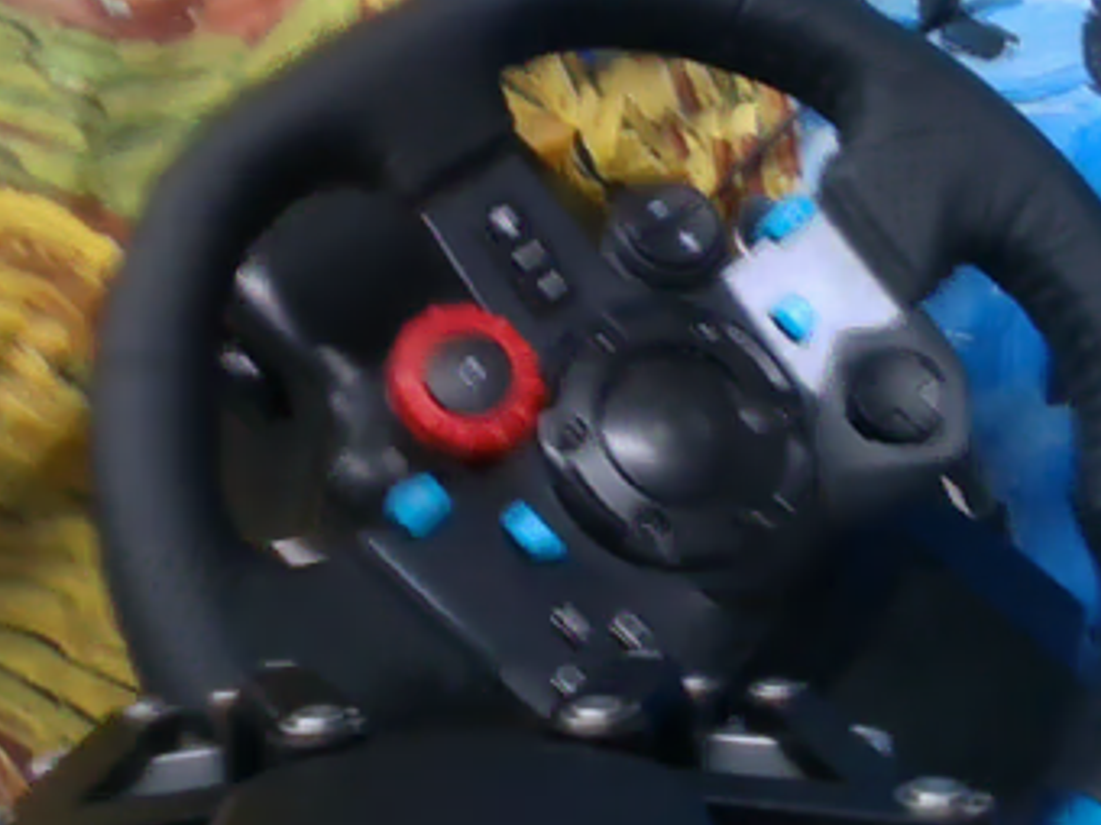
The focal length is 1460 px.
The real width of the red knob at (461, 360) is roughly 38mm.
